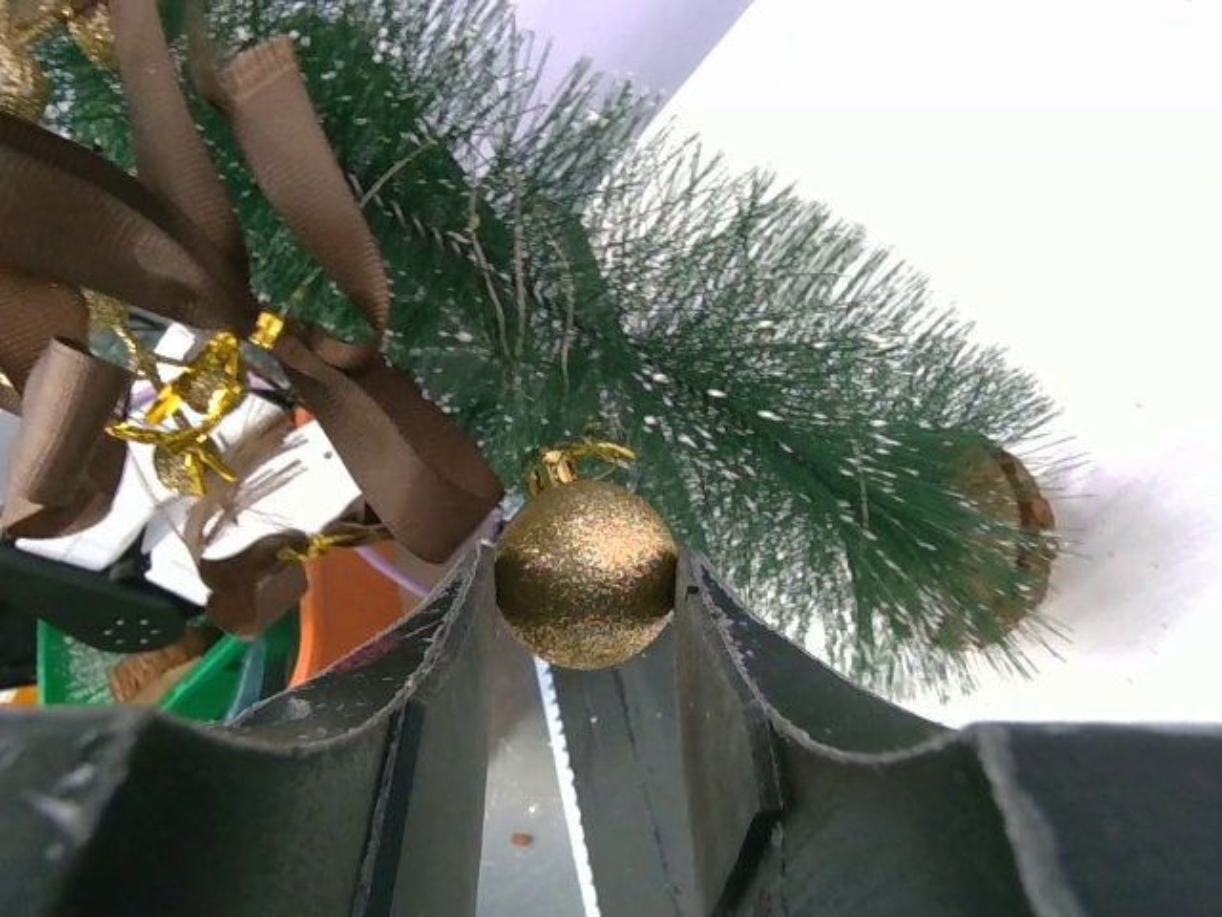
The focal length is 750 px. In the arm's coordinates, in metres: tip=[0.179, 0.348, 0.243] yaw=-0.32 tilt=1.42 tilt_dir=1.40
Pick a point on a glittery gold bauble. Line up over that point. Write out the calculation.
Glittery gold bauble: pixel (587, 583)
Going straight down, the gripper lands at: (592, 566)
Gap right in the picture ~ 0.004 m
Gap up in the picture ~ -0.006 m
Picture right, in the arm's axes = (cos(yaw), sin(yaw)) = (cos(-0.32), sin(-0.32)) = (0.949, -0.315)
Picture up, in the arm's axes = (-sin(yaw), cos(yaw)) = (0.315, 0.949)
Move = gap right * picture right + gap up * picture up = 0.004 * (0.949, -0.315) + (-0.006) * (0.315, 0.949) = (0.002, -0.007) m
Target = tip + move = (0.179, 0.348) + (0.002, -0.007) = (0.181, 0.341) m
Distance to move = sqrt(0.002**2 + (-0.007)**2) = 0.007 m
Lined up to begin with (within 0.02 m)? 0.007 < 0.02, so yes
